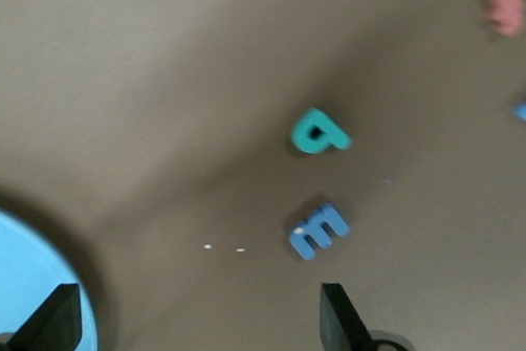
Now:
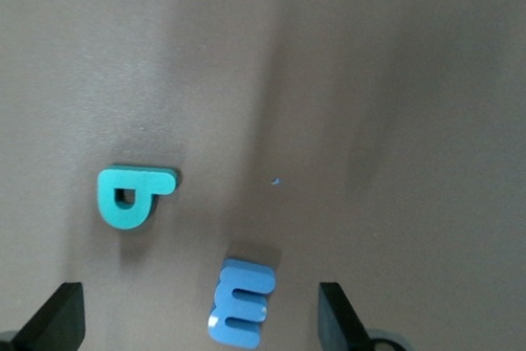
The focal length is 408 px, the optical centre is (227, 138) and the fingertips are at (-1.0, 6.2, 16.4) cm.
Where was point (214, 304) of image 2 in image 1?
[306, 221]
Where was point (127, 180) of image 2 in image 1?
[324, 125]
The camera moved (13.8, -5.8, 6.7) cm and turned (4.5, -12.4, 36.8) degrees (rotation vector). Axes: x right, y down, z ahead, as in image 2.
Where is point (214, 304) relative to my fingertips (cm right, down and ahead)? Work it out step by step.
In image 1: (306, 221)
Lens distortion: small
Corrected for the turn = (306, 221) rotated by (-4.5, 12.4, -36.8) degrees = (448, 161)
Disparity in x = 448 - 214 = 234 px
Pixels from centre = 448 - 227 = 221 px
Depth = (focal length · move right - pixels from centre · move ahead) / disparity = (408 · 13.8 - 221 · 6.7) / 234 = (5630.4 - 1480.7) / 234 = 4149.7 / 234 = 17.7 cm
Right of the camera = (x - centre x) · depth / focal length = (214 - 227) · 17.7 / 408 = -0.6 cm
Down from the camera = (y - centre y) · depth / focal length = (304 - 138) · 17.7 / 408 = 7.2 cm
Offset = (right, down, depth) - fingertips = (-0.6, 7.2, 17.7) - (-1.0, 6.2, 16.4) = (0.4, 1.0, 1.3) cm
If I closed now, would that point be between the fingertips? maybe
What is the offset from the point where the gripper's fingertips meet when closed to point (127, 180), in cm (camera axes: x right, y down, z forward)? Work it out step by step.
In image 1: (324, 125)
Lens distortion: small
Corrected for the turn = (324, 125) rotated by (-4.5, 12.4, -36.8) degrees = (397, 67)
Disparity in x = 397 - 127 = 270 px
Pixels from centre = 397 - 227 = 170 px
Depth = (focal length · move right - pixels from centre · move ahead) / disparity = (408 · 13.8 - 170 · 6.7) / 270 = (5630.4 - 1139) / 270 = 4491.4 / 270 = 16.6 cm
Right of the camera = (x - centre x) · depth / focal length = (127 - 227) · 16.6 / 408 = -4.1 cm
Down from the camera = (y - centre y) · depth / focal length = (180 - 138) · 16.6 / 408 = 1.7 cm
Offset = (right, down, depth) - fingertips = (-4.1, 1.7, 16.6) - (-1.0, 6.2, 16.4) = (-3.1, -4.5, 0.2) cm
If I closed now, would that point be between the fingertips? no
